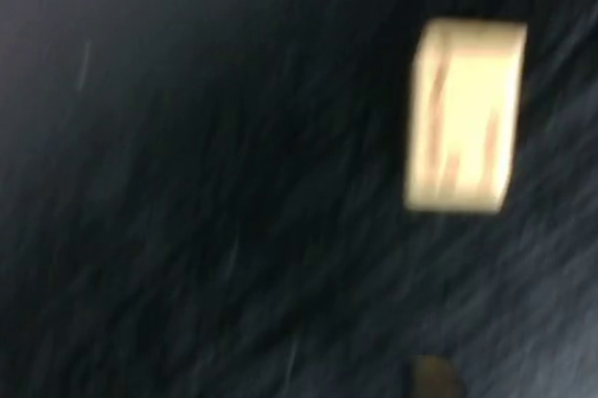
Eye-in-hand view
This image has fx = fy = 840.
Q1. Quick one: is the eraser under 60 millimetres wide? Yes or no?
A1. yes

Q2. Sanity check: how long is the eraser really (mm)? Reply in plain English.
A2. About 44 millimetres, I think.

Q3. Camera-to-table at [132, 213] range (mm)? Reply in plain English.
A3. The camera is 203 millimetres from the table.

Q4. The eraser at [466, 116] is how far from the table at [132, 213] (mm)? Reply in plain English.
A4. I get 82 millimetres.

